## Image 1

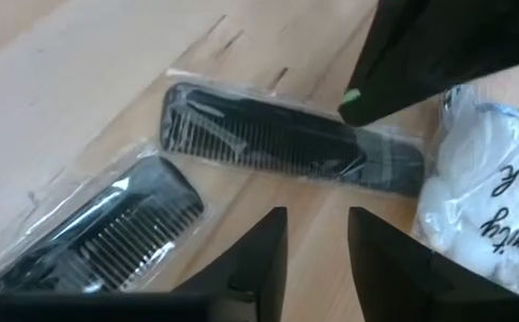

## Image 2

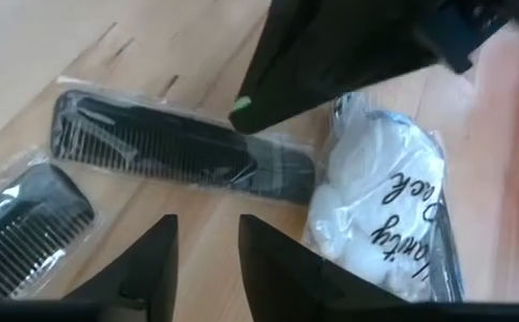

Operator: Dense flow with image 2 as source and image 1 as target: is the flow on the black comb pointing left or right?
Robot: right
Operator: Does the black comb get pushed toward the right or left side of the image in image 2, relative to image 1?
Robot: left
